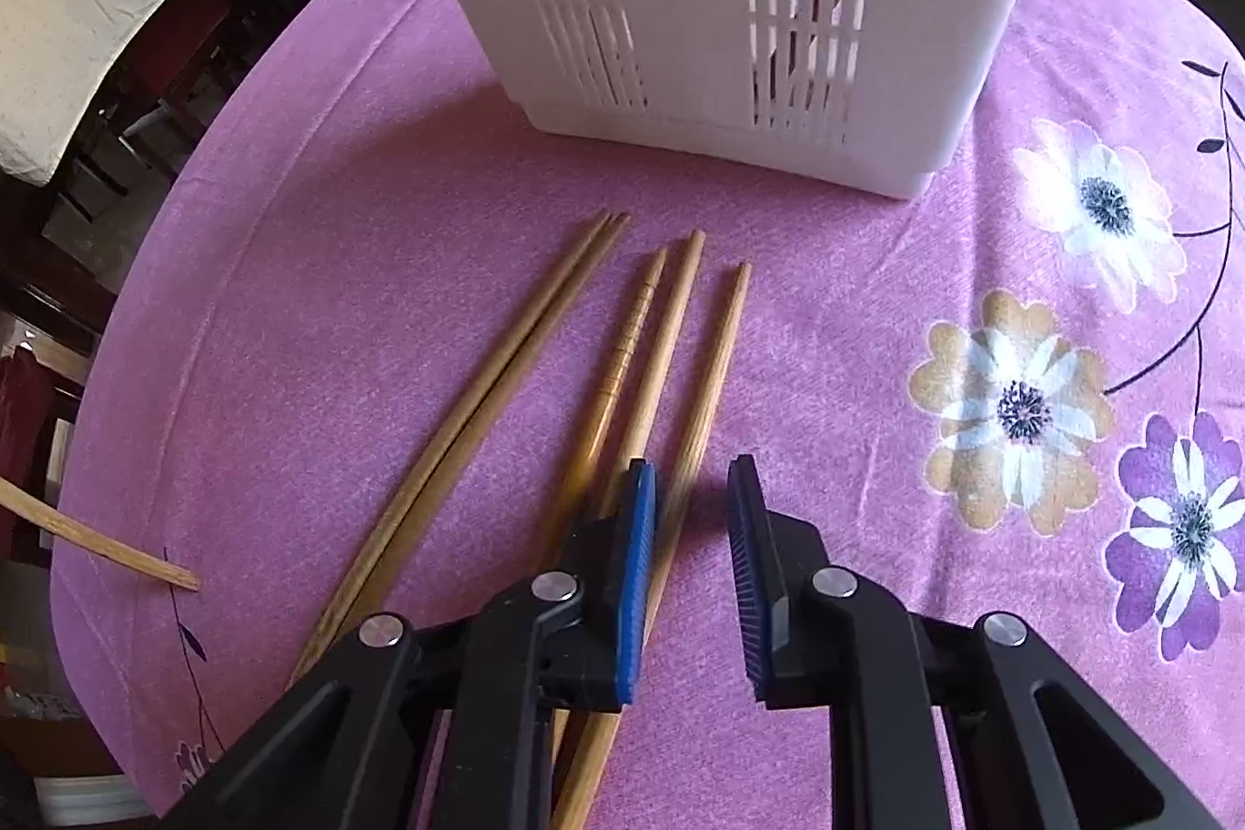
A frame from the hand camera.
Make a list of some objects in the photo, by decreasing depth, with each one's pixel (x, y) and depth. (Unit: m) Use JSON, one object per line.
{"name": "wooden chopstick", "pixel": [641, 420], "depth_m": 0.137}
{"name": "wooden chopstick", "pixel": [403, 521], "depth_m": 0.135}
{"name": "wooden chopstick", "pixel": [569, 498], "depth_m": 0.133}

